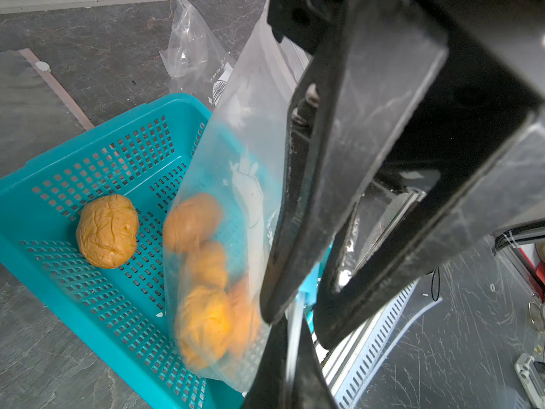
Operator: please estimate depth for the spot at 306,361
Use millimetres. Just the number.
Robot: 67
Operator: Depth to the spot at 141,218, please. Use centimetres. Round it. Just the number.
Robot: 37
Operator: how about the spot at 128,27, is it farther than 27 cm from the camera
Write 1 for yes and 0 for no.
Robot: 1
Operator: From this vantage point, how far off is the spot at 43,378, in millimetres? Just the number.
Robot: 292
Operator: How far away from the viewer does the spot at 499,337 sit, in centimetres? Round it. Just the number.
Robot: 56
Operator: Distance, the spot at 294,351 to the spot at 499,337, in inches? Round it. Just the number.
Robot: 32
